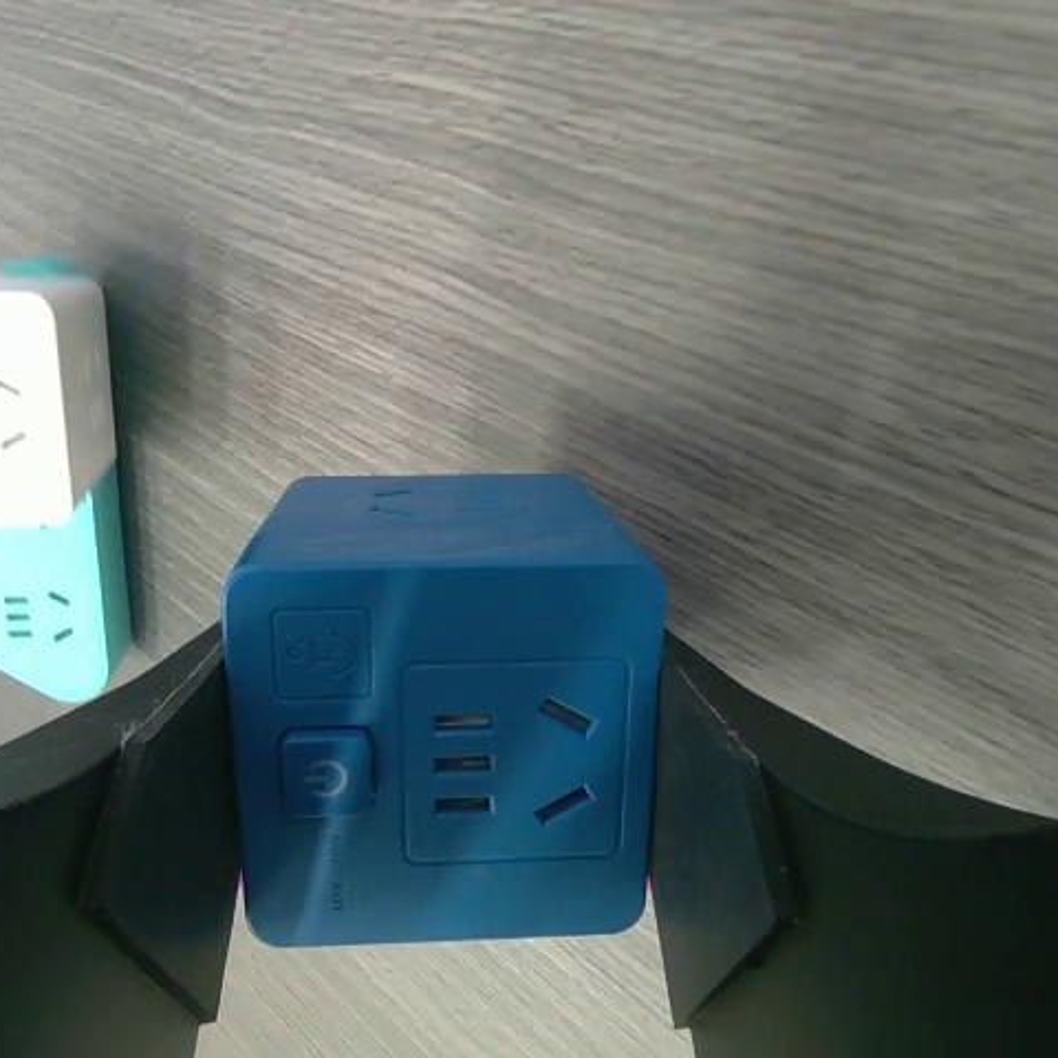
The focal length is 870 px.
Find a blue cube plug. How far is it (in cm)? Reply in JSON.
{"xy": [446, 640], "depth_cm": 11.0}
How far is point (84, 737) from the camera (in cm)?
8.8
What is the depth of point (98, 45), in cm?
26.0
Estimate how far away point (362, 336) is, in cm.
21.5
